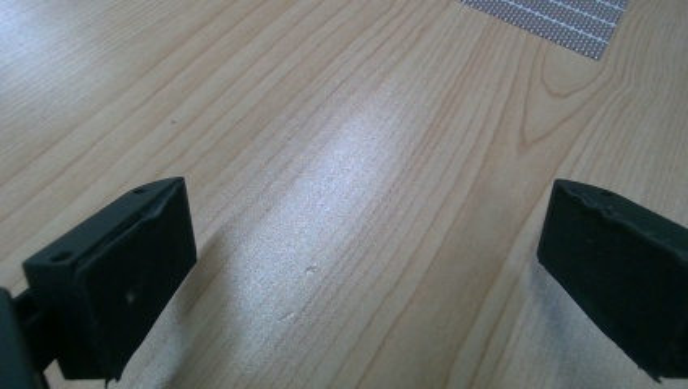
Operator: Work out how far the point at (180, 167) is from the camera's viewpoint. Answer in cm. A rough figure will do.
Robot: 11 centimeters
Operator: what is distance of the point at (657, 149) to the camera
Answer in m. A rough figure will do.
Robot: 0.12 meters
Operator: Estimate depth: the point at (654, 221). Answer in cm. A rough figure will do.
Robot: 7 centimeters
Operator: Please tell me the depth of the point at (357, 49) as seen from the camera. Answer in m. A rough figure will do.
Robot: 0.14 meters
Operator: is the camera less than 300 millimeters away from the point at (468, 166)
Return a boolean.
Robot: true
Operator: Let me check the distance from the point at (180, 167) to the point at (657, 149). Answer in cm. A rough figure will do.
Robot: 16 centimeters
